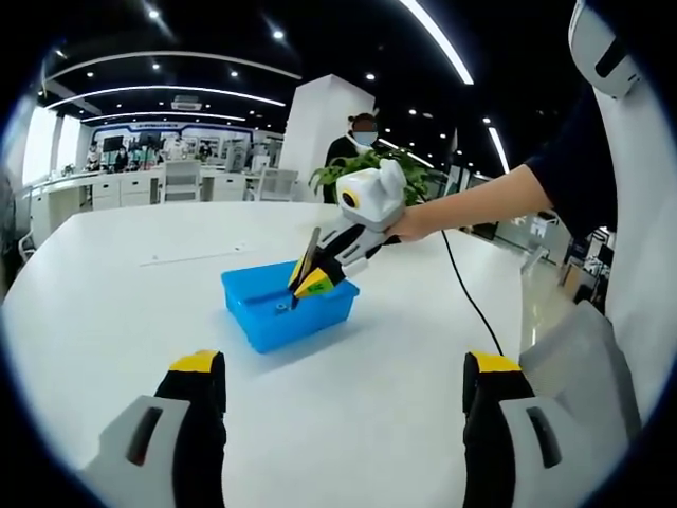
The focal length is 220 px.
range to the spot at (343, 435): 0.15 m.
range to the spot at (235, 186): 2.38 m.
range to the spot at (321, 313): 0.28 m.
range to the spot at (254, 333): 0.22 m.
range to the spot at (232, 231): 0.59 m.
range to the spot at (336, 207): 1.31 m.
